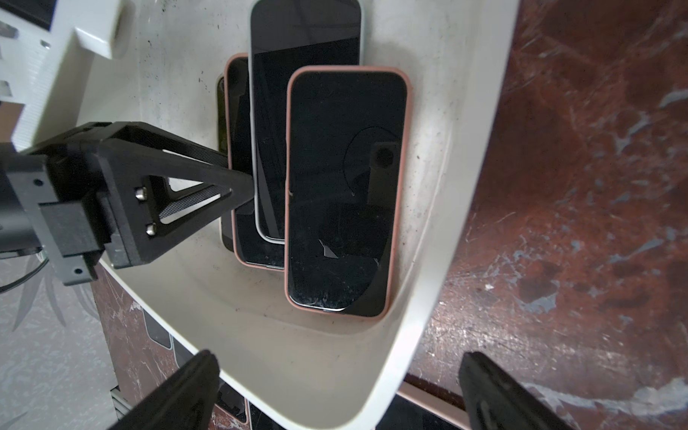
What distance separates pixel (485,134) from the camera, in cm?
I'd say 7.4 cm.
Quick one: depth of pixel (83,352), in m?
It's 0.572 m away.
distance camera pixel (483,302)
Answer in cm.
About 15.8 cm from the camera.
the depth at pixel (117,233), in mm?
Pixel (117,233) sits about 137 mm away.
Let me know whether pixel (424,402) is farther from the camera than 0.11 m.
Yep.
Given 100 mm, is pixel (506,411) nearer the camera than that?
Yep.
